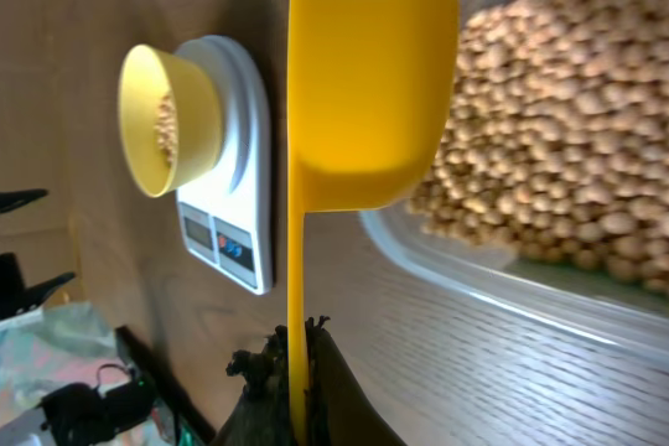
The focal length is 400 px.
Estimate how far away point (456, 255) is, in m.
0.15
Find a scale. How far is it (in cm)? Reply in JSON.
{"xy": [223, 200], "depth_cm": 36.3}
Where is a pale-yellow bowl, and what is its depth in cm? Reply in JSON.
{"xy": [169, 74], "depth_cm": 28.1}
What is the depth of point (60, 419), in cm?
54.7
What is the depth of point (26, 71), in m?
0.92
